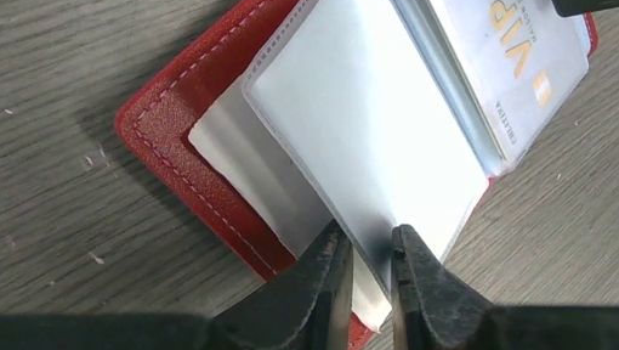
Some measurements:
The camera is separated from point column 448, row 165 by 16.1 cm.
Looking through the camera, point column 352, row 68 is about 13.4 cm away.
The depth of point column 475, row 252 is 19.1 cm.
